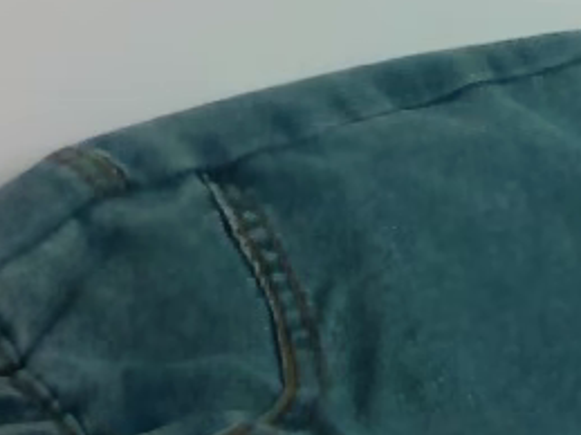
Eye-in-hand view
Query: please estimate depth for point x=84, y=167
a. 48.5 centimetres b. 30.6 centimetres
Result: b
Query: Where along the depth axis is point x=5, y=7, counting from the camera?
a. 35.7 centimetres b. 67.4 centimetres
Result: a
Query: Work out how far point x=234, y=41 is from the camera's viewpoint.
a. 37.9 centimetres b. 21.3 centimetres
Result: a
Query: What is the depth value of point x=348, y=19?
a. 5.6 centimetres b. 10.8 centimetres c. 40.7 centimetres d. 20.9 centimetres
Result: c
